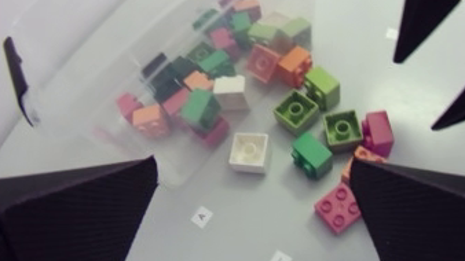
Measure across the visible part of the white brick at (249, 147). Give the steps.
Real size: about 3.7 cm
Endpoints: (248, 172), (250, 133)
Apparent size = sqrt((250 - 248)^2 + (172 - 133)^2) = 39 px
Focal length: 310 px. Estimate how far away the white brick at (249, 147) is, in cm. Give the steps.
Distance from the camera = focal length * real size / apparent size = 310 * 3.7 / 39 = 29.4 cm
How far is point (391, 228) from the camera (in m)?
0.075
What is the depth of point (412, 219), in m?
0.066
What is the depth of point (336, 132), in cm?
27.1
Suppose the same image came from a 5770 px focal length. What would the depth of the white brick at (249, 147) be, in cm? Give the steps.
Distance from the camera = focal length * real size / apparent size = 5770 * 3.7 / 39 = 547.4 cm
